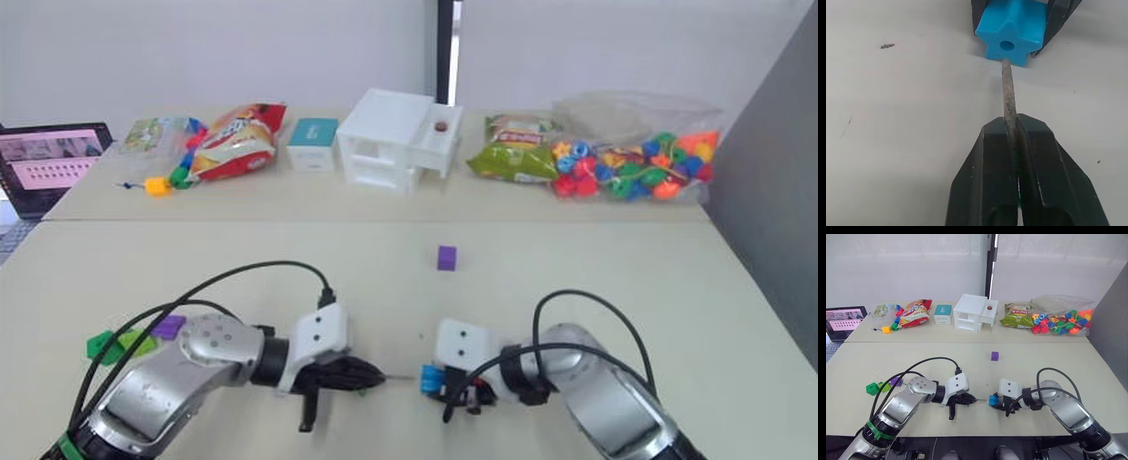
I need the actual distance from the point at (1027, 168) to the point at (1005, 25), not the on-screen one.
[1] 254 millimeters
[2] 78 millimeters
[3] 140 millimeters

2

I need the actual distance from the point at (1015, 12) to the point at (932, 45), not the on-screen one.
[1] 12 millimeters
[2] 24 millimeters
[3] 98 millimeters
[4] 49 millimeters

4

I need the actual distance from the point at (990, 141) to the point at (874, 161), not the on-screen one.
[1] 65 millimeters
[2] 7 millimeters
[3] 31 millimeters
[4] 15 millimeters

1

